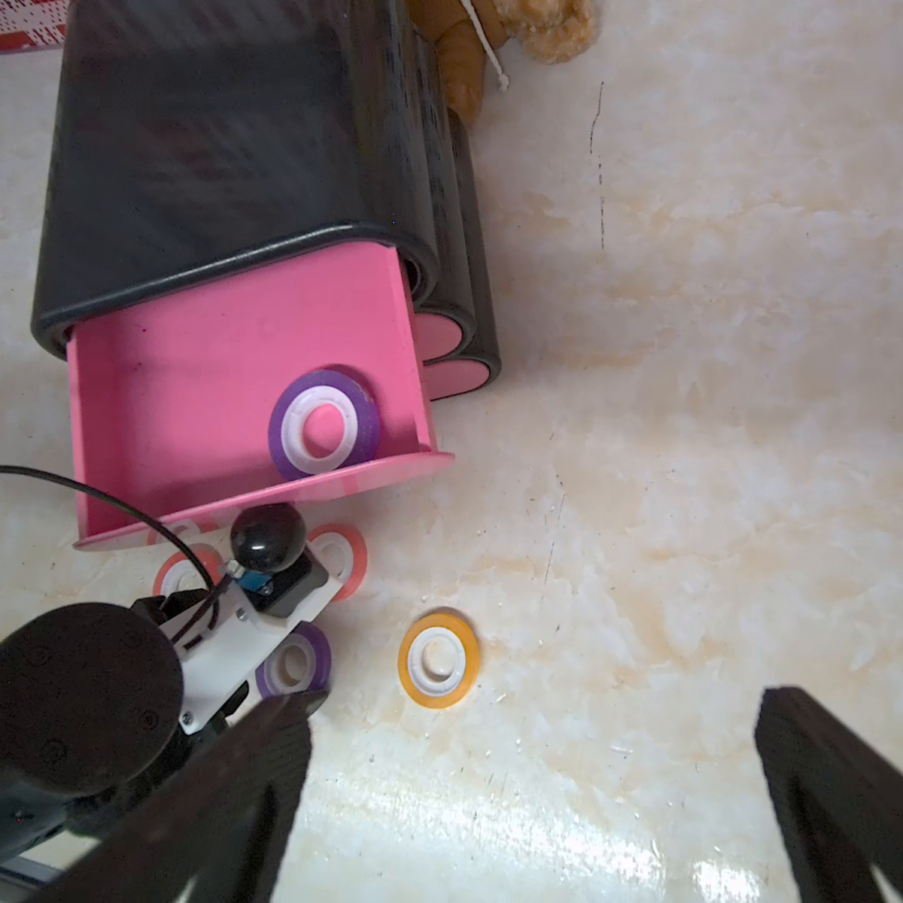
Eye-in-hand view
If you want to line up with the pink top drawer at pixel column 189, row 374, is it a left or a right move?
left
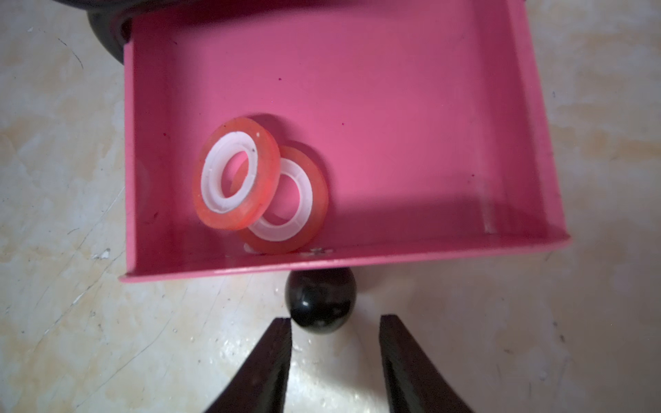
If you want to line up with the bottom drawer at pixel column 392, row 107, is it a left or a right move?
right
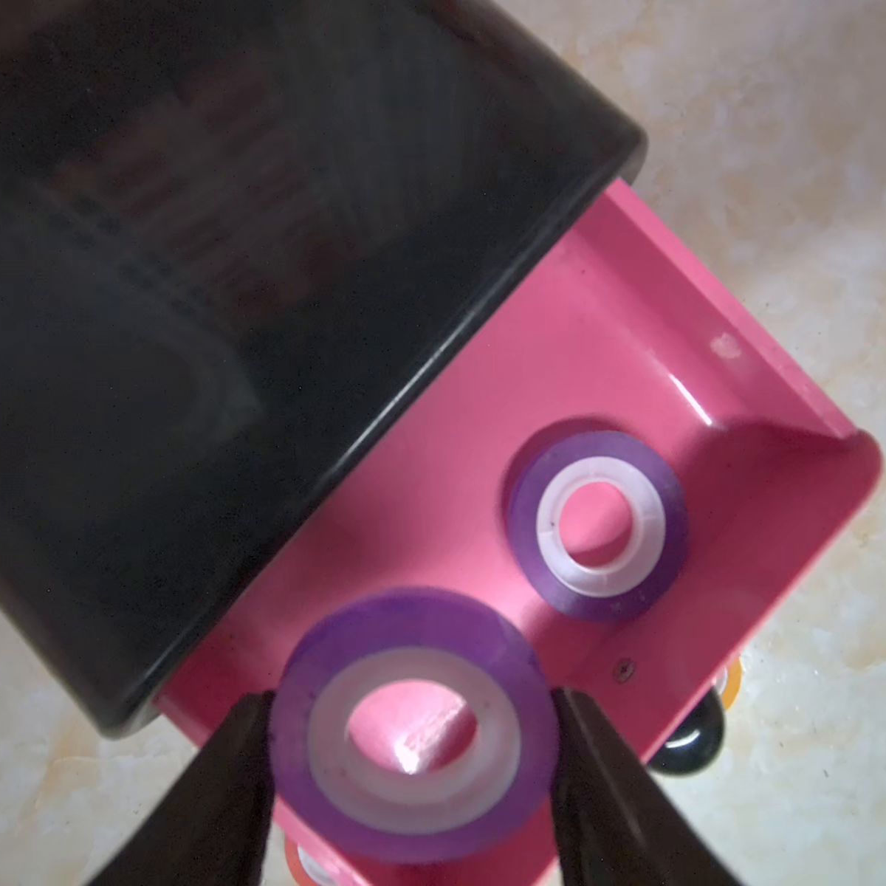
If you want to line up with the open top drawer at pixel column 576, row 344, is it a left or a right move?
right
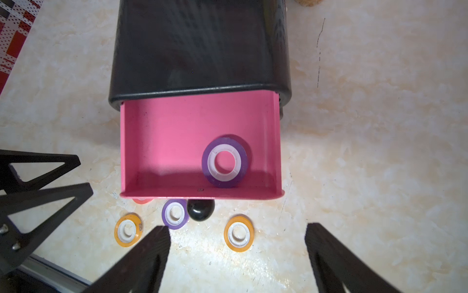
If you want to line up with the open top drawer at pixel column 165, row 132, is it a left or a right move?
left
